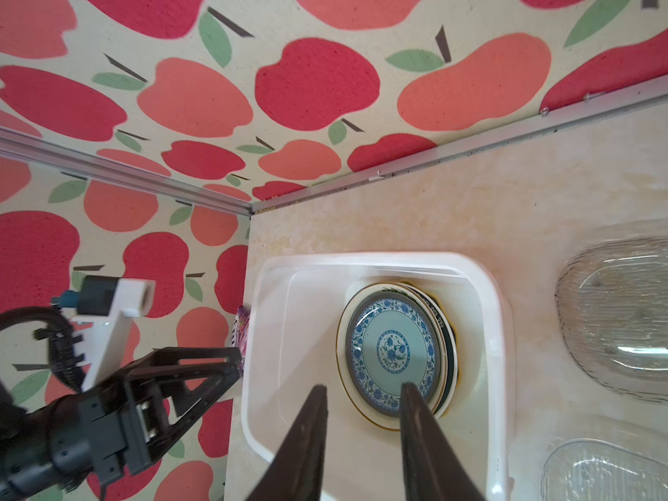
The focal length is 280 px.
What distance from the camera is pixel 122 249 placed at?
65.8 cm

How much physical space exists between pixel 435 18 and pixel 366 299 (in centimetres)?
32.5

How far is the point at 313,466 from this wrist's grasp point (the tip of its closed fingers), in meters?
0.03

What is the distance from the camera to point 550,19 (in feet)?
0.84

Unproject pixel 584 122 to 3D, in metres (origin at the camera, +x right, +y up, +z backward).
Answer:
(0.307, 0.145, -0.312)

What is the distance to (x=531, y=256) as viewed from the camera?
1.087ft

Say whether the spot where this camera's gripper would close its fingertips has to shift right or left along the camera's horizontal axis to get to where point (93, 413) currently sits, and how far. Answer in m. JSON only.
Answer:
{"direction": "left", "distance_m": 0.176}

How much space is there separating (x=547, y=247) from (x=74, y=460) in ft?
1.56

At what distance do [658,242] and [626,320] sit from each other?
80mm

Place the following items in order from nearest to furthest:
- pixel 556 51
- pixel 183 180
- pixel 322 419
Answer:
pixel 322 419, pixel 556 51, pixel 183 180

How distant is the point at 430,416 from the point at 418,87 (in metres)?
0.38

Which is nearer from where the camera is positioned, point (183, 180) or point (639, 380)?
point (639, 380)

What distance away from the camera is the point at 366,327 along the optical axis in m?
0.41

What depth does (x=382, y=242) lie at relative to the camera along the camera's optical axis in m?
0.49

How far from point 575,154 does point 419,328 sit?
0.28 m

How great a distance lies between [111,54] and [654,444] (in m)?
0.70

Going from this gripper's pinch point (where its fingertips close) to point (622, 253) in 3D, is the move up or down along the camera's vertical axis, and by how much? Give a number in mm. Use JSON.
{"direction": "up", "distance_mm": 45}

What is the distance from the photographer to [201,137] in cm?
51.8

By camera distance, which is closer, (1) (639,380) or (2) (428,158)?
(1) (639,380)

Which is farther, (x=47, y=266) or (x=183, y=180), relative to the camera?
(x=183, y=180)

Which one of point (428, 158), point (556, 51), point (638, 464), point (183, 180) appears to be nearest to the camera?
point (638, 464)

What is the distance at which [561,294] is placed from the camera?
0.30m

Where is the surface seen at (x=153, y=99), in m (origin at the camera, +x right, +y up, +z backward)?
(-0.260, 0.207, -0.431)

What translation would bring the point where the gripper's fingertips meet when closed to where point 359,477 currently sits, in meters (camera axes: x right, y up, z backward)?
(0.020, -0.177, -0.207)

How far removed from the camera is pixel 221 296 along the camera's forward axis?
0.80 m

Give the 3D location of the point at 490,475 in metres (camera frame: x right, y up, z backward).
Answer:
(0.108, -0.143, -0.186)

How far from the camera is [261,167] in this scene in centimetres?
61.4
